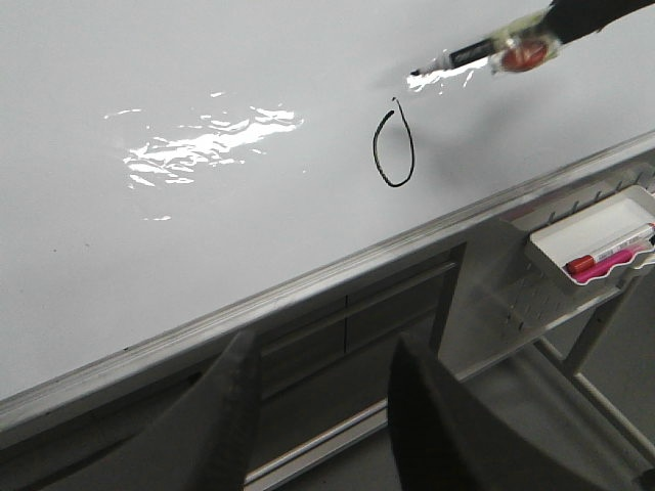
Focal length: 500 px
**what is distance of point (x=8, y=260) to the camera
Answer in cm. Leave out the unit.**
30.7

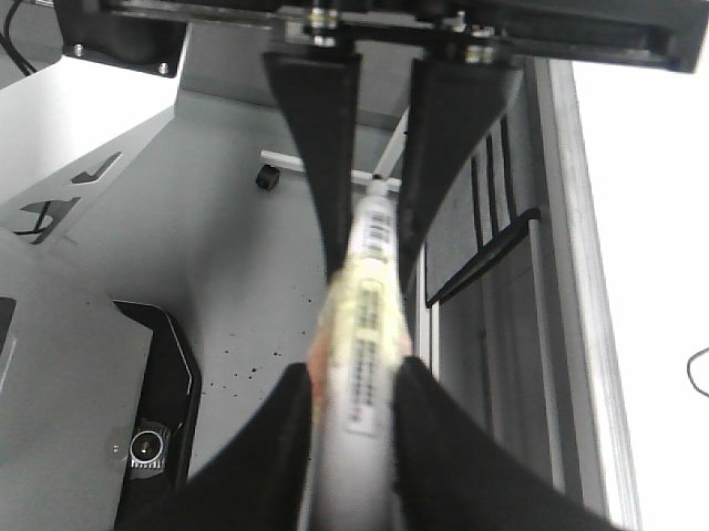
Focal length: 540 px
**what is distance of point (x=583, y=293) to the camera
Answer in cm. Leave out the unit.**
38.6

